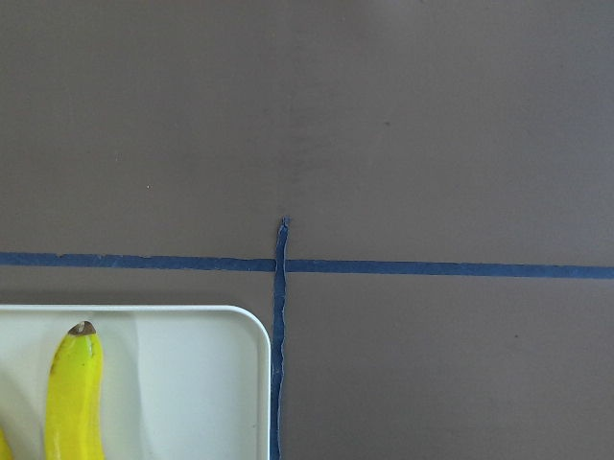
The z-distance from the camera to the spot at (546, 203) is 34.9 cm.
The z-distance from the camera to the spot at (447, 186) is 34.4 cm.
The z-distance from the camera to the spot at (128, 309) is 33.4 cm.
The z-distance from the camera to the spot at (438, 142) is 34.1 cm.
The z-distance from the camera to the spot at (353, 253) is 34.5 cm.
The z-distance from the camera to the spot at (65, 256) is 33.5 cm.
